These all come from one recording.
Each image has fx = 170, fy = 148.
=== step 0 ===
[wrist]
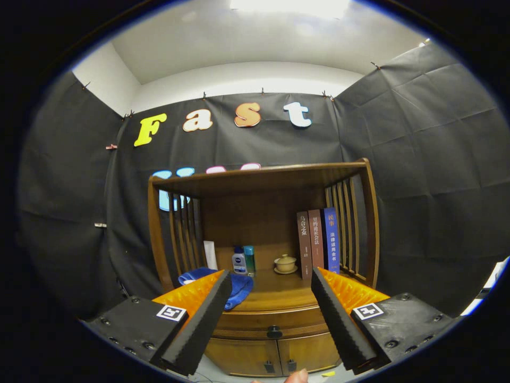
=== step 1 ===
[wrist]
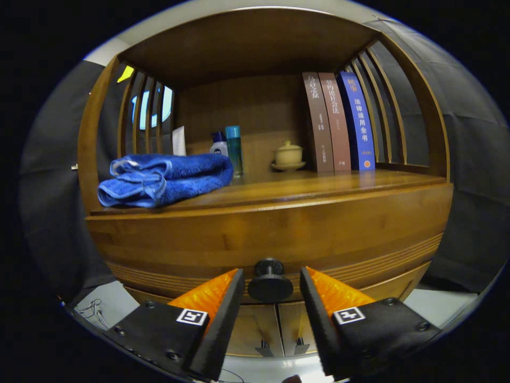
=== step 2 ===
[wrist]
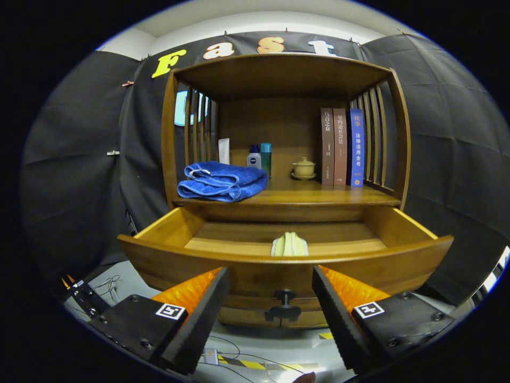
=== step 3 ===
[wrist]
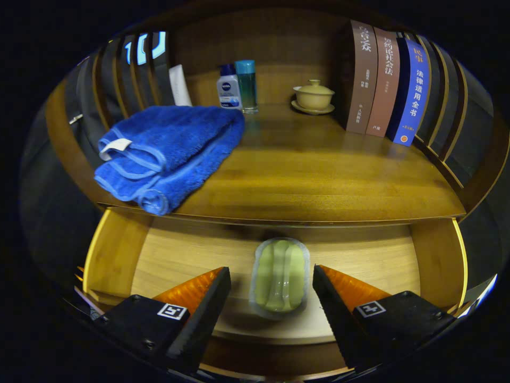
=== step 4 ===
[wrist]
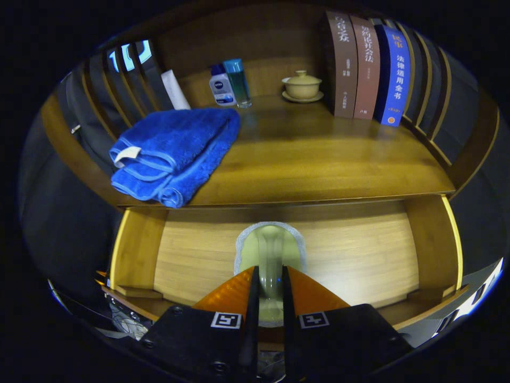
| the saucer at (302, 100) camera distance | 29.9 centimeters |
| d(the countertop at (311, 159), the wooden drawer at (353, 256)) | 18.5 centimeters |
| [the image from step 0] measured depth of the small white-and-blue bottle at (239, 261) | 62.1 centimeters |
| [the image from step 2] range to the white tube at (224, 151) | 60.2 centimeters |
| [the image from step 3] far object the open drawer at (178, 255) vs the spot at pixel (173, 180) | the open drawer at (178, 255) |
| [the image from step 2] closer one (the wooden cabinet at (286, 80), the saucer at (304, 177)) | the wooden cabinet |
